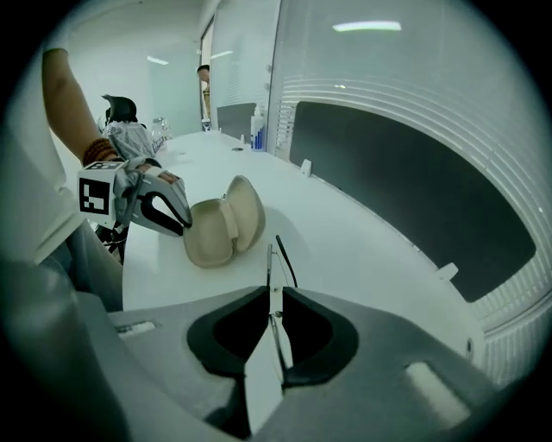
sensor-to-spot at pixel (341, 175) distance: 375 millimeters
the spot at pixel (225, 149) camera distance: 670 millimeters
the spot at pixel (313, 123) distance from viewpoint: 369 millimeters
